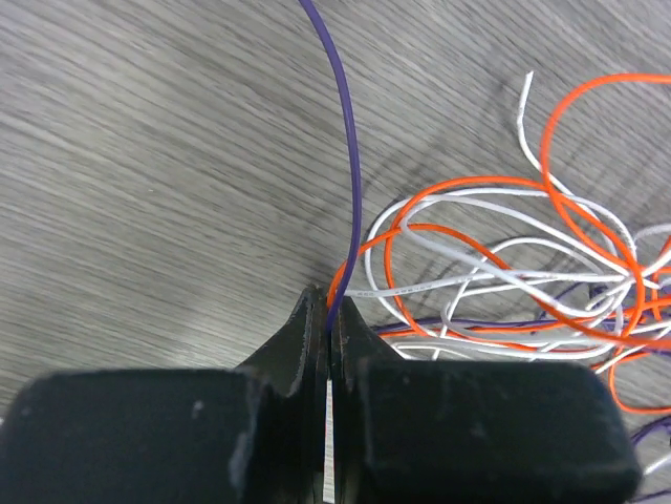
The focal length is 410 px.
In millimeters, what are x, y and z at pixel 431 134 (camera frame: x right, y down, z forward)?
(31, -39, 134)

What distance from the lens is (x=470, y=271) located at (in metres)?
0.16

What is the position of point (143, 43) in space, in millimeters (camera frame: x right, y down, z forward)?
(-54, -59, 114)

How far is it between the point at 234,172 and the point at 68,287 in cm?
7.2

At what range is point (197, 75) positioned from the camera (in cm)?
11.9

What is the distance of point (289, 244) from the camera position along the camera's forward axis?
5.68 inches

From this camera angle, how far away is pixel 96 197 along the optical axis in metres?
0.13

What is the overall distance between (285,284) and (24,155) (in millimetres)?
90

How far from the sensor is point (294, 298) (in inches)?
6.06

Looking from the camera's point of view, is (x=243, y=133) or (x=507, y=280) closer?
(x=243, y=133)

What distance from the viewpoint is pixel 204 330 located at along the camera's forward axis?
155 mm

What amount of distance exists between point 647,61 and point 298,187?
120 mm

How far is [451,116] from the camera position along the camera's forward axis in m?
0.13

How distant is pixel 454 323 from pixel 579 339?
0.184 feet

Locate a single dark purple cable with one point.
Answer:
[354, 179]

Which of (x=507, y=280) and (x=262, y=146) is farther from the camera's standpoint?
(x=507, y=280)

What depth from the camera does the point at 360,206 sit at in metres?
0.14
